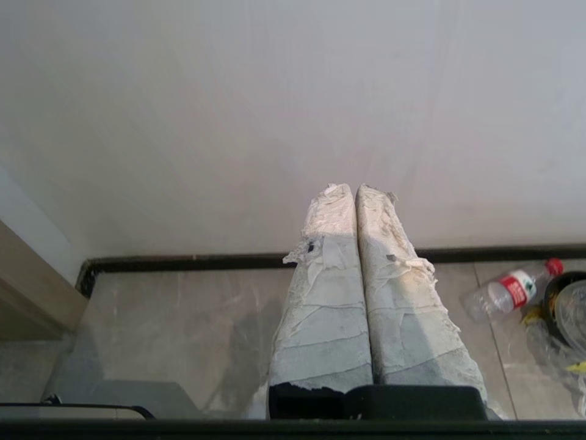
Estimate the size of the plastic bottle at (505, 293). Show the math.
Real size ≈ 21.1 cm
Edges: (468, 312), (562, 265)
Apparent size = √((562 − 468)² + (312 − 265)²) = 105 px
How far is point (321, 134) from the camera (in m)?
0.571
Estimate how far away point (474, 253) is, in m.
0.820
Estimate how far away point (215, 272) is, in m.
0.838
